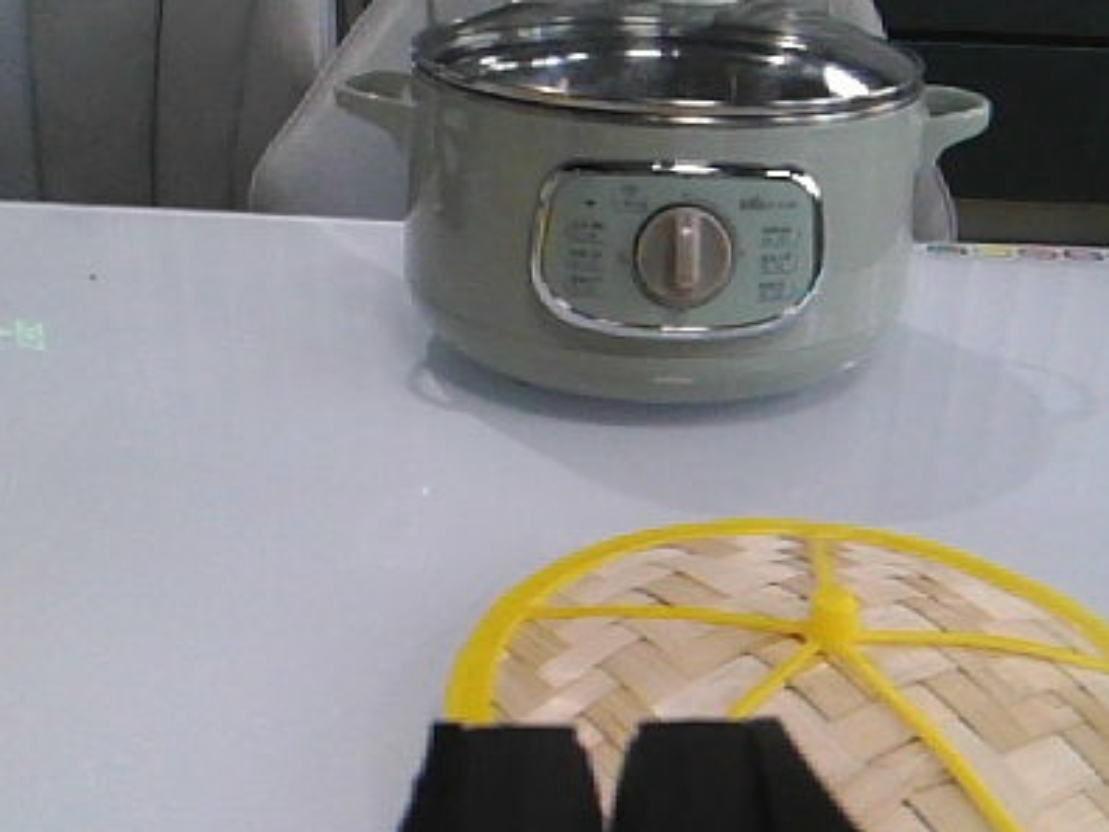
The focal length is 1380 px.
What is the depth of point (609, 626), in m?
0.413
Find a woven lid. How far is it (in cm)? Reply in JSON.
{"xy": [1015, 757], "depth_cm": 36.1}
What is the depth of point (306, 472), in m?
0.558
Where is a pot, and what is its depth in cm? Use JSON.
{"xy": [667, 163], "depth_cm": 54.9}
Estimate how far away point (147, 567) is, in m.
0.488
